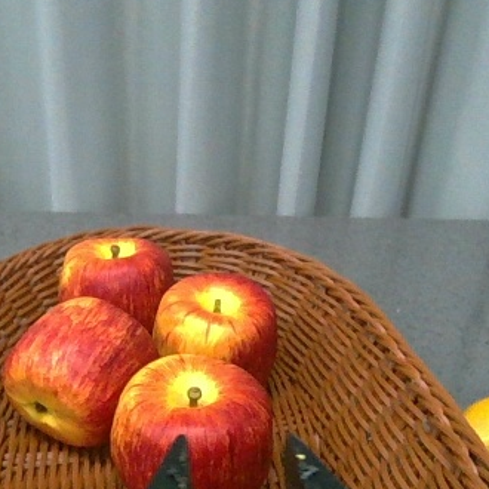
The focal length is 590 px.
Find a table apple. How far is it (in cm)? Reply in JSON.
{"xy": [71, 362], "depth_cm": 26.5}
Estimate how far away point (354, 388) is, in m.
0.298
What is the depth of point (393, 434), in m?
0.261
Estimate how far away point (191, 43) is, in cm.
55.3
